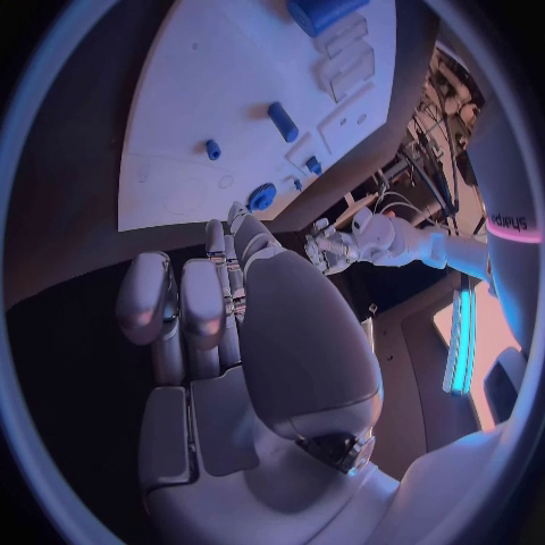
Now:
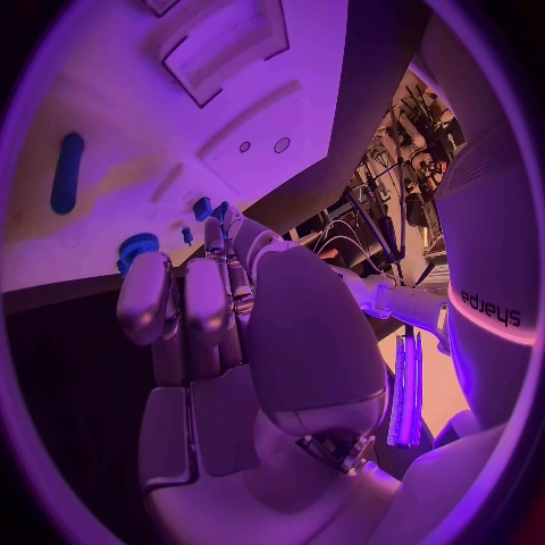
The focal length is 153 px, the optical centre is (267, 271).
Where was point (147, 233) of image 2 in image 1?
[270, 183]
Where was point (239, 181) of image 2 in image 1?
[333, 144]
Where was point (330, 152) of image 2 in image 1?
[388, 119]
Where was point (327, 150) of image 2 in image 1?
[386, 118]
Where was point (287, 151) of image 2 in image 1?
[364, 122]
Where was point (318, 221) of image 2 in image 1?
[373, 184]
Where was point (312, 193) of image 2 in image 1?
[374, 153]
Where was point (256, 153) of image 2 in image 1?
[347, 125]
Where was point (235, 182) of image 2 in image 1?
[332, 145]
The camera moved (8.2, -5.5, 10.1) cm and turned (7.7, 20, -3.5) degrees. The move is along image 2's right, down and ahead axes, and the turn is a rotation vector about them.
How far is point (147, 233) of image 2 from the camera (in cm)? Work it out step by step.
Same point in image 1: (270, 183)
Lens distortion: too large to triangulate
Depth by eye ≈ 16.8 cm
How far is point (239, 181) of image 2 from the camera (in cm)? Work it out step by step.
Same point in image 1: (333, 144)
Lens distortion: too large to triangulate
Depth by eye ≈ 18.8 cm
